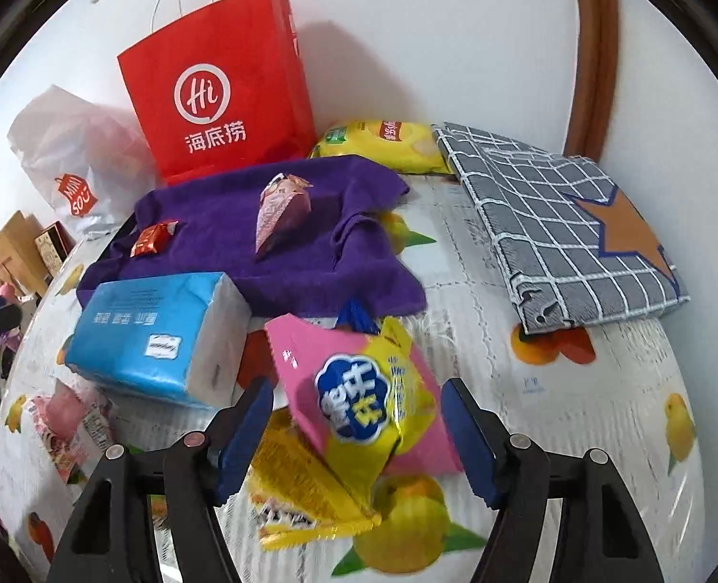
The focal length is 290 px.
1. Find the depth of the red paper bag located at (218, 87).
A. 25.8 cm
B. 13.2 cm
A.
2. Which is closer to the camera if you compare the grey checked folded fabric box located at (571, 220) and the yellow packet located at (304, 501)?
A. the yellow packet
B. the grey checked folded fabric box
A.
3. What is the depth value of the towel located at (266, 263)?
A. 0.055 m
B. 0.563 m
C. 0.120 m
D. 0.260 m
D.
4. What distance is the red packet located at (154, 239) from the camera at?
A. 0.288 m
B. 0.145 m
A.
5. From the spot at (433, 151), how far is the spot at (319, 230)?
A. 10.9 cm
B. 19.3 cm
B.
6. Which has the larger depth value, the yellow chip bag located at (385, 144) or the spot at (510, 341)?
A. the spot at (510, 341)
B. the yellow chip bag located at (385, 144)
B.
